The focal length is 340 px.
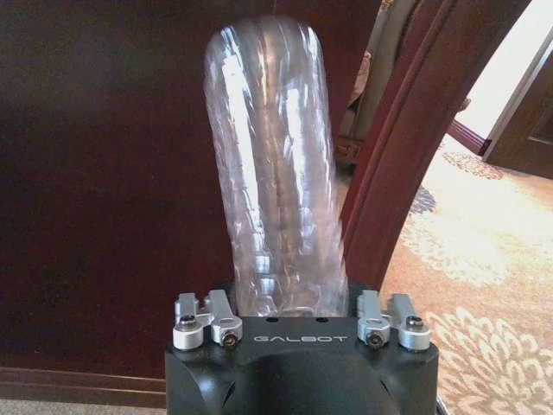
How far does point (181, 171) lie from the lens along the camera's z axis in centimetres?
74.0

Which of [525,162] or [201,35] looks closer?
[201,35]

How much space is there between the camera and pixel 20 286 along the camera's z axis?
52.7 centimetres

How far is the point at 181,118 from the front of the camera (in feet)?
2.24

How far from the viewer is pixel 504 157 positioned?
1.69m

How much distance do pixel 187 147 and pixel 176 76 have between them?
0.14 m

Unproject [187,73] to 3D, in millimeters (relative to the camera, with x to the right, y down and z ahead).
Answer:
(-162, -259, 638)

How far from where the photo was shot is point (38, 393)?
1.491 ft

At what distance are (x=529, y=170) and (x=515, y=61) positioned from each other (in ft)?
1.78

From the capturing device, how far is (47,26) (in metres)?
0.59

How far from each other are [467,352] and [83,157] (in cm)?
88.7

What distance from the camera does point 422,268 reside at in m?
0.87

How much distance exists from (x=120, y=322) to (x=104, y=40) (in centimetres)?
49.0

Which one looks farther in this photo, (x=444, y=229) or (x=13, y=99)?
(x=444, y=229)

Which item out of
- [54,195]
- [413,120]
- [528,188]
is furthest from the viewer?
[528,188]

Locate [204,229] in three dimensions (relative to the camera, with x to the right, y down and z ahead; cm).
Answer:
(-14.5, 4.2, 72.3)

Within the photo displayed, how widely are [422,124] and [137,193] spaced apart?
2.045 feet

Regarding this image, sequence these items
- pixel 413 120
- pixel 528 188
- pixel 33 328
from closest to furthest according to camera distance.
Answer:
pixel 413 120
pixel 33 328
pixel 528 188

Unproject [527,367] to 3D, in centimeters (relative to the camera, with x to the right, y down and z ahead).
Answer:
(50.8, 31.5, 66.7)

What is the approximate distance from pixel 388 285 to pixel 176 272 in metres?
0.49

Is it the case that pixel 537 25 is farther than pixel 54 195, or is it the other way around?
pixel 537 25

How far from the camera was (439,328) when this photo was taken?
0.71 meters

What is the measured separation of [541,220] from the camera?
1.26m
